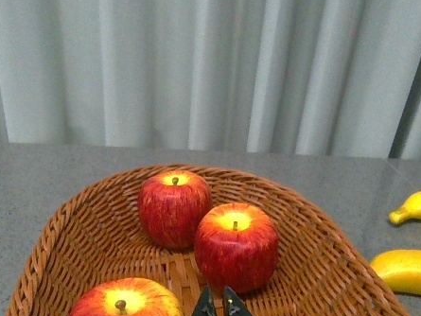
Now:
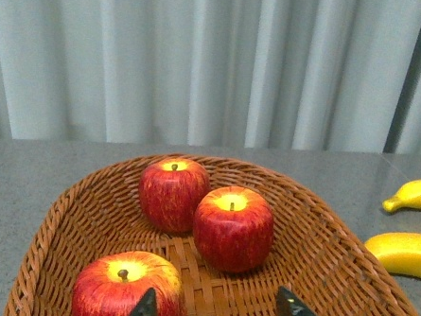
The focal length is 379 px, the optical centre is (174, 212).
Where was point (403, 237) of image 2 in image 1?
[412, 255]
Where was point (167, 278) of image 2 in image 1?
[168, 311]
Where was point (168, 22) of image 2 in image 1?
[169, 23]
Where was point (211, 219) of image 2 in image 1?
[213, 239]
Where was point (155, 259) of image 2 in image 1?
[155, 288]
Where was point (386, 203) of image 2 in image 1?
[393, 215]
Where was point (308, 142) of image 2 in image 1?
[312, 147]
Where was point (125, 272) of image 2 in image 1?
[123, 302]
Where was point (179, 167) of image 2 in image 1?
[180, 181]
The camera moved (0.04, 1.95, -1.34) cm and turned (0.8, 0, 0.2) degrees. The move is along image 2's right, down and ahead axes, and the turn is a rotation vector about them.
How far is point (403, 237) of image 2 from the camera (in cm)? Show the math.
Match in image 1: (412, 255)
Lens distortion: small
Corrected for the turn = (412, 255) rotated by (-0.8, 0, -0.2) degrees = (413, 260)
Parallax in y = 260 - 237 = 23 px
Pixels from centre = 260 - 212 = 48 px
Depth = (focal length · move down - pixels from centre · move ahead) / parallax = (379 · 1.95 - 48 · (-1.34)) / 23 = (739.05 - (-64.32)) / 23 = 803.37 / 23 = 34.9 cm
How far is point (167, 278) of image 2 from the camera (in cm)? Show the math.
Match in image 1: (168, 311)
Lens distortion: small
Corrected for the turn = (168, 311) rotated by (-0.8, 0, -0.2) degrees = (168, 317)
Parallax in y = 317 - 278 = 39 px
Pixels from centre = 317 - 212 = 105 px
Depth = (focal length · move down - pixels from centre · move ahead) / parallax = (379 · 1.95 - 105 · (-1.34)) / 39 = (739.05 - (-140.7)) / 39 = 879.75 / 39 = 22.6 cm
